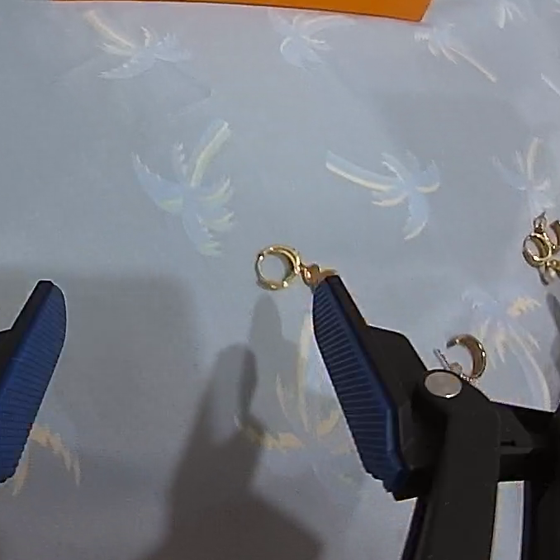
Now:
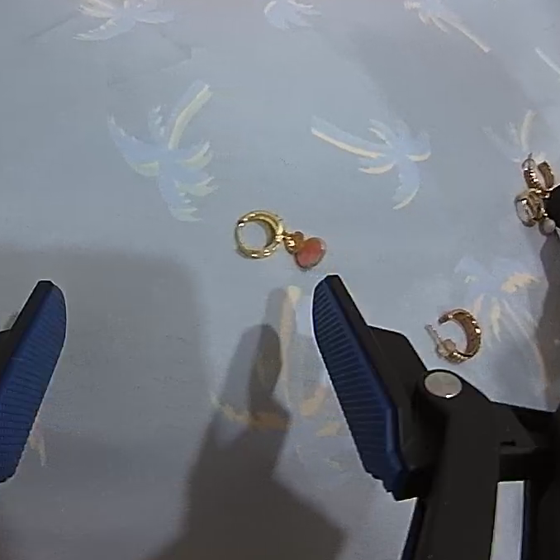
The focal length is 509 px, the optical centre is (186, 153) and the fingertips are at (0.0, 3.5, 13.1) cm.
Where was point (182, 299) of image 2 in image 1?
[200, 327]
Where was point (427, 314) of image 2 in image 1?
[435, 339]
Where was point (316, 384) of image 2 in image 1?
[332, 407]
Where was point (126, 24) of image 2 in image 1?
[147, 62]
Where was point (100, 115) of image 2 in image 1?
[124, 152]
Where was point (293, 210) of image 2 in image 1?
[309, 242]
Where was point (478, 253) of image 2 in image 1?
[484, 280]
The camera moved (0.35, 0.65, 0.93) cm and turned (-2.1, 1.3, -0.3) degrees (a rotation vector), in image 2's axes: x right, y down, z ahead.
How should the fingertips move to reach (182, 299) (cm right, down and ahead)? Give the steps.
Same point in image 1: (200, 327)
Lens distortion: too large to triangulate
Depth by eye ≈ 14.1 cm
Right of the camera ≈ -0.1 cm
Down from the camera ≈ 4.2 cm
From the fingertips = (right, down, depth) - fingertips = (-0.1, 4.2, 14.1) - (0.0, 3.5, 13.1) = (-0.1, 0.7, 1.0) cm
Between the fingers? maybe
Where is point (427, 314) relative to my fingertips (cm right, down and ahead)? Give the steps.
Same point in image 1: (435, 339)
Lens distortion: too large to triangulate
Depth by eye ≈ 14.6 cm
Right of the camera ≈ 7.8 cm
Down from the camera ≈ 5.2 cm
From the fingertips = (right, down, depth) - fingertips = (7.8, 5.2, 14.6) - (0.0, 3.5, 13.1) = (7.8, 1.7, 1.5) cm
Between the fingers? no
